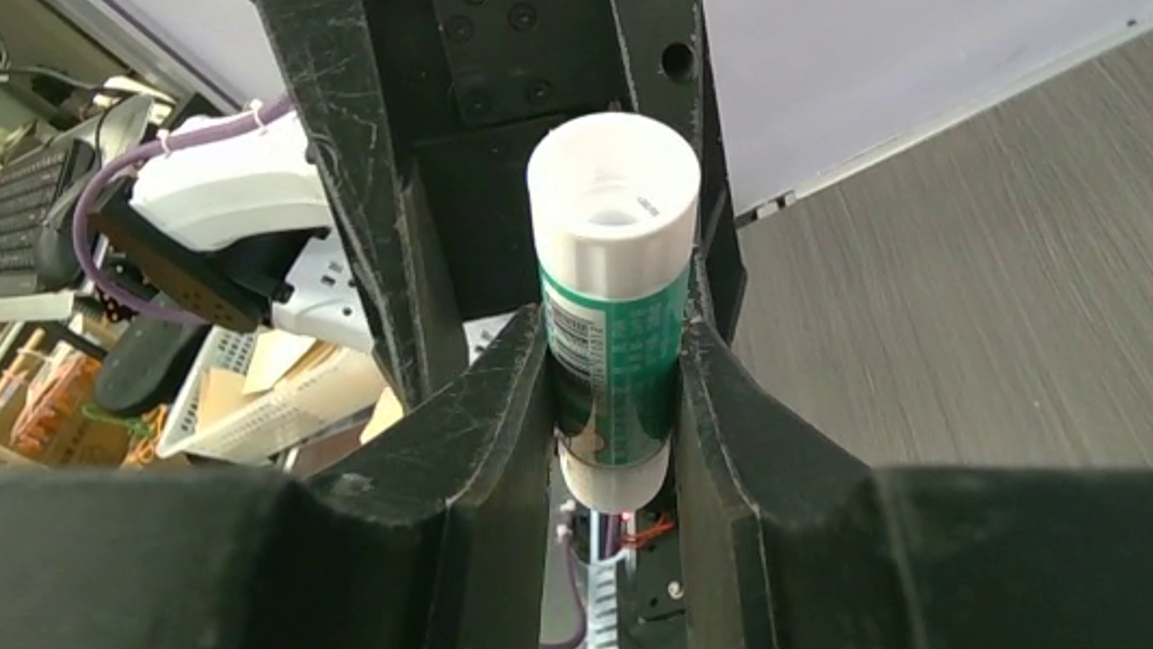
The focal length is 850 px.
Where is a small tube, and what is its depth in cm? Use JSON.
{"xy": [611, 176], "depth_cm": 10.2}
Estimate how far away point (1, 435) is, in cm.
243.6
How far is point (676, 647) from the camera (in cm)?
56.3
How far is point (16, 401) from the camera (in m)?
2.514
